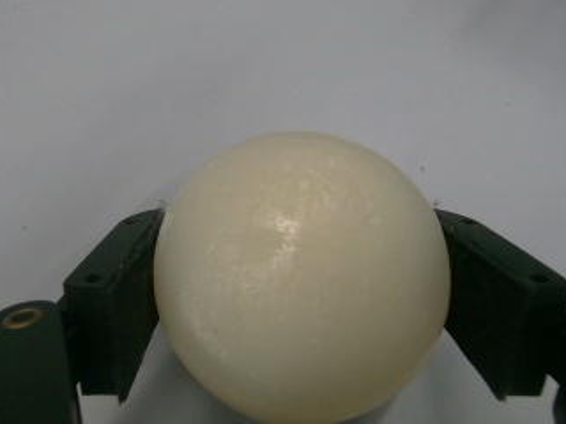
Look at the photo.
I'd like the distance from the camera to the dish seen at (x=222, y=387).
I can't find the dish in this picture.
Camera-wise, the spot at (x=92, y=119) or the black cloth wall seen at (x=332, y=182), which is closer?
I can't answer that: there isn't a black cloth wall in the photo.
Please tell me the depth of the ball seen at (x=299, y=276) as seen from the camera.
71 millimeters
